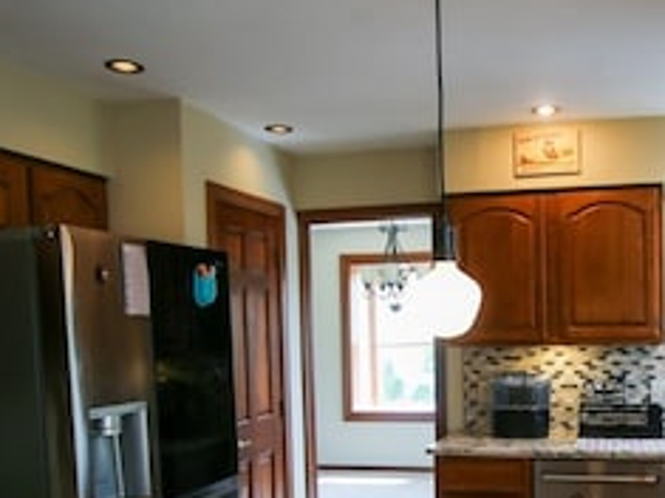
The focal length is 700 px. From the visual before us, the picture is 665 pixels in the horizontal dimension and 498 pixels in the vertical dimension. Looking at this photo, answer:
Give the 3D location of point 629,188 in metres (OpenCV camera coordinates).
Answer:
(1.52, -0.31, 3.40)

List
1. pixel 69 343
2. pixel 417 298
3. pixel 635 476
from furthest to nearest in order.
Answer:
pixel 635 476
pixel 69 343
pixel 417 298

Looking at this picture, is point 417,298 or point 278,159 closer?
point 417,298

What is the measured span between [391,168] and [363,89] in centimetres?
105

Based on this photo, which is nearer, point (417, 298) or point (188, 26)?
point (417, 298)

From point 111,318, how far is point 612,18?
199 cm

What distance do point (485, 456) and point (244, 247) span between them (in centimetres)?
168

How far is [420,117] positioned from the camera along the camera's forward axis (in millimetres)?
3601

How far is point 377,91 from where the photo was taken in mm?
3253

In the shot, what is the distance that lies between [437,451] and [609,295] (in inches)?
46.3

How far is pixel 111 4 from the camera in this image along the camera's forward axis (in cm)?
256

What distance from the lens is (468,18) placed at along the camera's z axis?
2.45m

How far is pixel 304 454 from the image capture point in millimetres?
4276

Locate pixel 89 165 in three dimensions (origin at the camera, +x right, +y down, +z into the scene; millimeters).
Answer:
(-1006, -329, 3486)

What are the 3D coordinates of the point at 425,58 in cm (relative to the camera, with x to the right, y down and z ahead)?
(39, -72, 282)

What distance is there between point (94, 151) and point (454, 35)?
69.3 inches

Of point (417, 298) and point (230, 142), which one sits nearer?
point (417, 298)

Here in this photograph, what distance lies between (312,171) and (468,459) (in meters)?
2.04

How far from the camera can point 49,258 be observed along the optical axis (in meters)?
2.48

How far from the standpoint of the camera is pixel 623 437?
10.5 feet

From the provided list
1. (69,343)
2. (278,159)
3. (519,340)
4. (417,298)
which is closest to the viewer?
(417,298)

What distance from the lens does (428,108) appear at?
3466mm

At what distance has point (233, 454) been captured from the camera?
126 inches
